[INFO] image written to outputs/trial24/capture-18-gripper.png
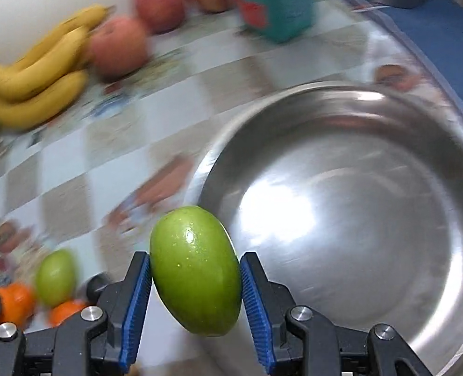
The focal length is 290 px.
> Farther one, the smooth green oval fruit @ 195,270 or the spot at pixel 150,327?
spot at pixel 150,327
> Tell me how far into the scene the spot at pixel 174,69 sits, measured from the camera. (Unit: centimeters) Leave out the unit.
28.9
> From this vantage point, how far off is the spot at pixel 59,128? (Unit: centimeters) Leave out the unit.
29.0
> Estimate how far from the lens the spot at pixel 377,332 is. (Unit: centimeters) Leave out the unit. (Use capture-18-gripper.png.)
7.2
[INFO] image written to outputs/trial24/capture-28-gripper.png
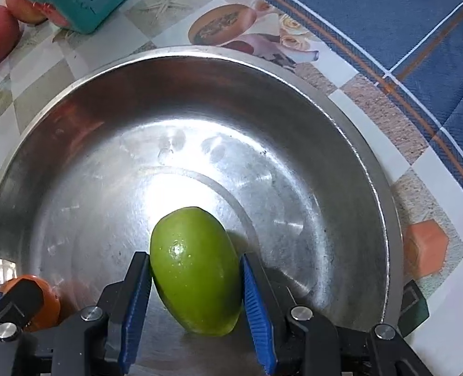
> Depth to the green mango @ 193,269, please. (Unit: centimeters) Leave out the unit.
10.3
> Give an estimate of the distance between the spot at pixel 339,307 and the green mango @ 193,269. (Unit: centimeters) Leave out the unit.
7.0
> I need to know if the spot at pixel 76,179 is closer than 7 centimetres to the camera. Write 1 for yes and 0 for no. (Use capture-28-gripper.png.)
0
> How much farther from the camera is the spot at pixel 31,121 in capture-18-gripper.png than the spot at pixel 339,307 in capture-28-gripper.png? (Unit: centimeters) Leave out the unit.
17.5
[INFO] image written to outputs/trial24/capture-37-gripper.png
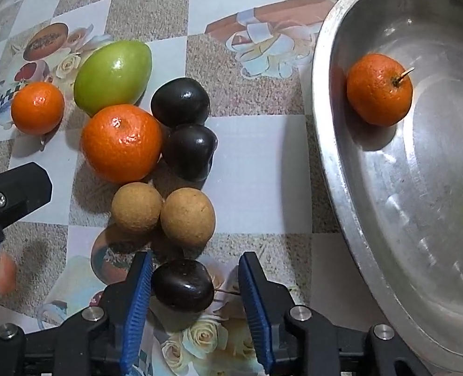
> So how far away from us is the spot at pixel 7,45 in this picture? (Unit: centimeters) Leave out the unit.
19.6
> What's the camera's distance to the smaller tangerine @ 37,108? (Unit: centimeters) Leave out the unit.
13.8
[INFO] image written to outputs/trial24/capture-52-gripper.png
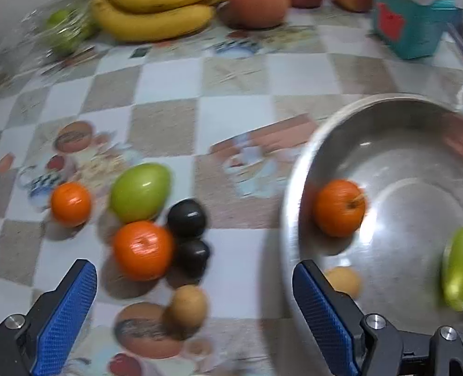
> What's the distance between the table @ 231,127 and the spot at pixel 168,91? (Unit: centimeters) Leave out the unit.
7.9
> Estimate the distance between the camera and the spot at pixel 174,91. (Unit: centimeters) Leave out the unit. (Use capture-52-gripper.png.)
26.4
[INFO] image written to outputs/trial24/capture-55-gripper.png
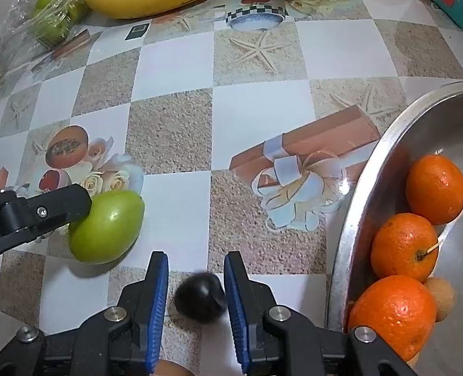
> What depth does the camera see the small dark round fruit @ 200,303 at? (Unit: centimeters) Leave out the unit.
13.6
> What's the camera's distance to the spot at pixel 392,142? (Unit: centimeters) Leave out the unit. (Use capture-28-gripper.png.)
14.3
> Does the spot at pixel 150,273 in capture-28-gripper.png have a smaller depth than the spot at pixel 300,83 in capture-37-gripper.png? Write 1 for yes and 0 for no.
1
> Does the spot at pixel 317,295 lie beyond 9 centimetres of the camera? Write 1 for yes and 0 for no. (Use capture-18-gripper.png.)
1
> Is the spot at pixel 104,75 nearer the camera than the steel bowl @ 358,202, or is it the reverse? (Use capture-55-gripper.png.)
steel bowl @ 358,202
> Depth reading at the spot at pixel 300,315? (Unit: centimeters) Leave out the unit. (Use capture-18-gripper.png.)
8.0
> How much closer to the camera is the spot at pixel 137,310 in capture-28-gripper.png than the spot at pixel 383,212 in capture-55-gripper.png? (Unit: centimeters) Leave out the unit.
4.5
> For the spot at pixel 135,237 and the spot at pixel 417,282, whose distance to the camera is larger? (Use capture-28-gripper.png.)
spot at pixel 135,237
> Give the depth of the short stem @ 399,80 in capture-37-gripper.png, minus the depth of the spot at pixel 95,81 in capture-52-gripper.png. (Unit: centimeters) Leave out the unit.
-17.8
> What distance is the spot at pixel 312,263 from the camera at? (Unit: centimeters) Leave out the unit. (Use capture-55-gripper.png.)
14.7
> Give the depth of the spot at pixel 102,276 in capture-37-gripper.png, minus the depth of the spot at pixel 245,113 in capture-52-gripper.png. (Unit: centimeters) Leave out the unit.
-10.5
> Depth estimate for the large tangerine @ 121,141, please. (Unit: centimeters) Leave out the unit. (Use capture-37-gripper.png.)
12.0
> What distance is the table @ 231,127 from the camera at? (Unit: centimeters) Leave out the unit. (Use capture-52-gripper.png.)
23.8
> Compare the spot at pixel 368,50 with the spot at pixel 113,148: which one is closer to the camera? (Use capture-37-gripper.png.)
spot at pixel 113,148
